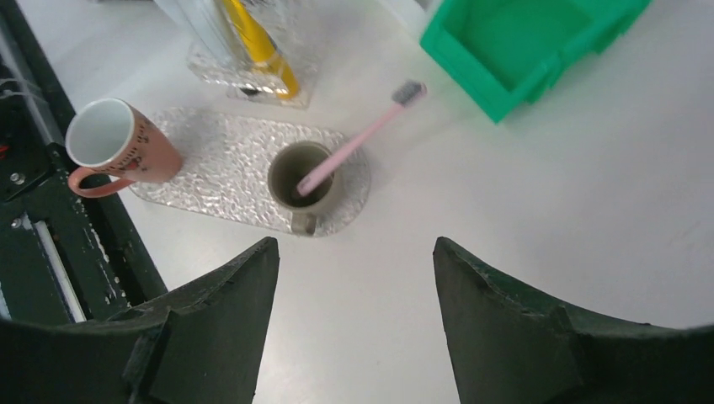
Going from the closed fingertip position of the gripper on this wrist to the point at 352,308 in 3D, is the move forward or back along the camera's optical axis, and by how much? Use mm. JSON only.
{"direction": "forward", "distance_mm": 196}

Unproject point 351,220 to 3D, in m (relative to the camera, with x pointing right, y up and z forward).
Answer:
(-0.009, -0.019, 0.367)

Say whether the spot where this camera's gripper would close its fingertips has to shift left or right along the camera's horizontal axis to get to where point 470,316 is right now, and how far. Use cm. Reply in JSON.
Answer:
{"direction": "right", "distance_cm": 3.2}

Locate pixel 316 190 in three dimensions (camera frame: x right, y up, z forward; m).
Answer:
(-0.044, 0.011, 0.362)

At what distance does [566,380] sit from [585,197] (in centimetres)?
33.8

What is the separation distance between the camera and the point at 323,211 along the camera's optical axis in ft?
1.139

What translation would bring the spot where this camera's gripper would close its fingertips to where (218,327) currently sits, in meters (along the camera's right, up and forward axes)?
(-0.031, -0.012, -0.066)

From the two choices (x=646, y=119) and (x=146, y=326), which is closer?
(x=146, y=326)

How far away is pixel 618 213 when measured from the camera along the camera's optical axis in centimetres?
33.4

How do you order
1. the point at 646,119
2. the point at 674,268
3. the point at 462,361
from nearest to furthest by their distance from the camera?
the point at 462,361 → the point at 674,268 → the point at 646,119

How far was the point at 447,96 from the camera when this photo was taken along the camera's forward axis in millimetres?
388

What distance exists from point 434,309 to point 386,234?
83 mm

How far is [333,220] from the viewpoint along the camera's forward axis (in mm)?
369

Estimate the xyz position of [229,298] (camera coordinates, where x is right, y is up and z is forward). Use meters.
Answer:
(-0.033, -0.024, 0.091)

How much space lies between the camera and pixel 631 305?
1.026 ft

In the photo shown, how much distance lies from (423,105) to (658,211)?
24.2cm

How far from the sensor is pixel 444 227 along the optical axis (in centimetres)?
35.3

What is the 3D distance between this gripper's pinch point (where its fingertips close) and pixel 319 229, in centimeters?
22.2

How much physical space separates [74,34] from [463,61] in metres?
0.515

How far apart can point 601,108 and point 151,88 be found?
511mm

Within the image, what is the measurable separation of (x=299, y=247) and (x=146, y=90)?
28.6cm

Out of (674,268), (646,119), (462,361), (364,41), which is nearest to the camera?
(462,361)

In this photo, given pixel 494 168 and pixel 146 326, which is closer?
pixel 146 326

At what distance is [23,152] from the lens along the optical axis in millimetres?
434

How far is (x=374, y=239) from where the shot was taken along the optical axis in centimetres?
36.0

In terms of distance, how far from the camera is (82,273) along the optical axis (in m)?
0.392

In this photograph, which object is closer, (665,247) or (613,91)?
(665,247)
